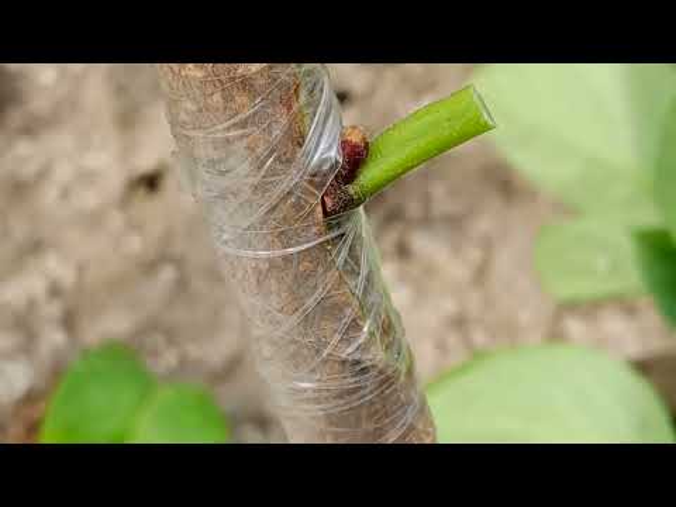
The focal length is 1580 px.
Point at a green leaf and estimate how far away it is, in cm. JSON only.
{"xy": [589, 258], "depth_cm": 28.0}
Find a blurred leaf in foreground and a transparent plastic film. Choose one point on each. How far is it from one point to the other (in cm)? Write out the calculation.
Blurred leaf in foreground: pixel (97, 397), depth: about 26.9 cm
Transparent plastic film: pixel (296, 249), depth: about 14.0 cm
Offset across the image: about 4.5 cm
Depth offset = 26.9 - 14.0 = 12.9 cm
Straight-line distance = sqrt(offset across the image^2 + depth offset^2) = sqrt(4.5^2 + 12.9^2) = 13.7 cm
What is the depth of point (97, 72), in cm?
25.7
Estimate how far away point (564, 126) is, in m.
0.284
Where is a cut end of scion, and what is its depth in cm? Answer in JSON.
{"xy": [404, 147], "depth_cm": 13.2}
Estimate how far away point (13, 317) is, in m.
0.271
